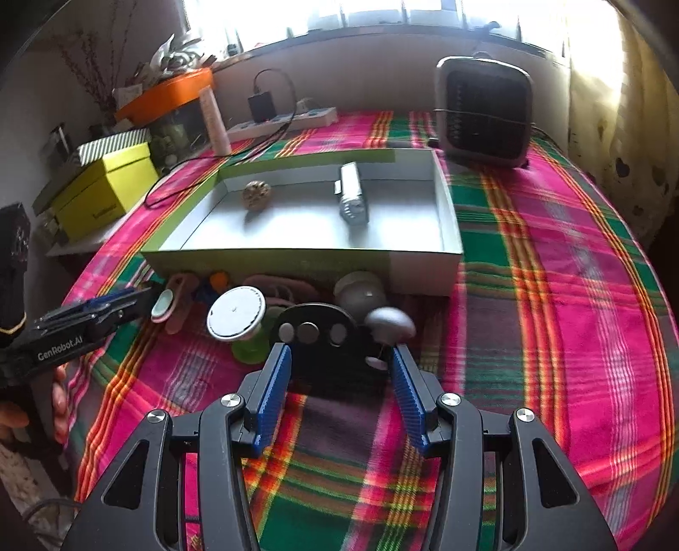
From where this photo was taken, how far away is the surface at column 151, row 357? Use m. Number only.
0.150
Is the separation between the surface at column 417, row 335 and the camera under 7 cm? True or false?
false
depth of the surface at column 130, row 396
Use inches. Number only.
5.1
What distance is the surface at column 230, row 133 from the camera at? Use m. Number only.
0.472
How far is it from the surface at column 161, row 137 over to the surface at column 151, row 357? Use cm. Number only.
61.0
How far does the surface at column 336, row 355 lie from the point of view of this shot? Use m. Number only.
0.121
